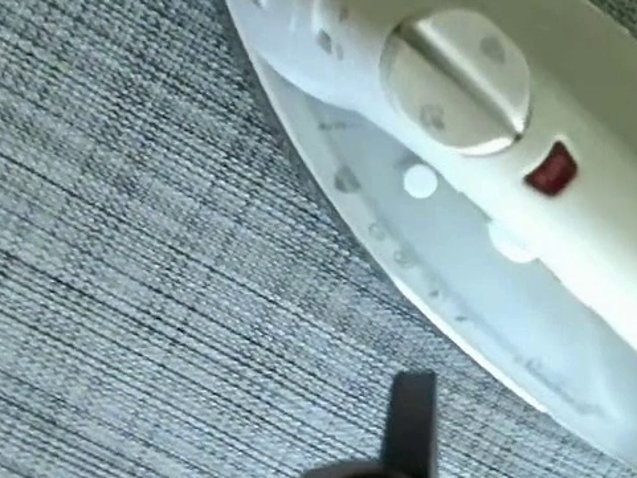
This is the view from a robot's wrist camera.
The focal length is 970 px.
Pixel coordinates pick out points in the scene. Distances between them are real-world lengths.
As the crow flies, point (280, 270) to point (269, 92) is 68 mm.
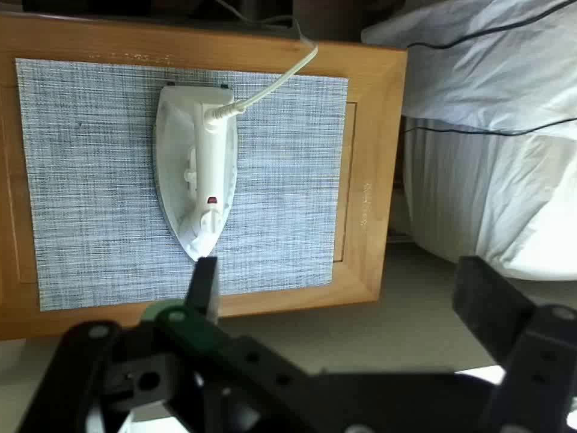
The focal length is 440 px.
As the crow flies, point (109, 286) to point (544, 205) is 762 mm.
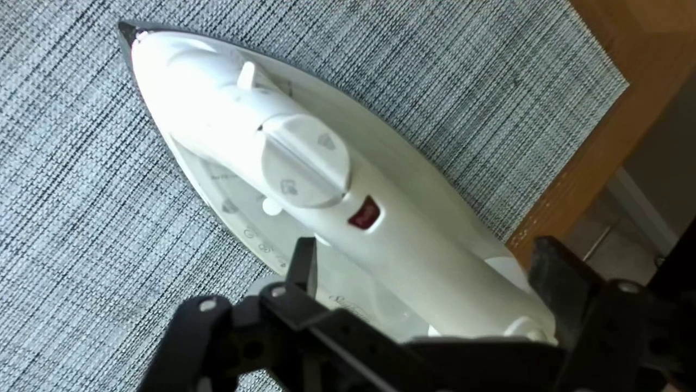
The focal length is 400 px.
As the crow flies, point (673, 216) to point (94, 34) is 1403 mm.
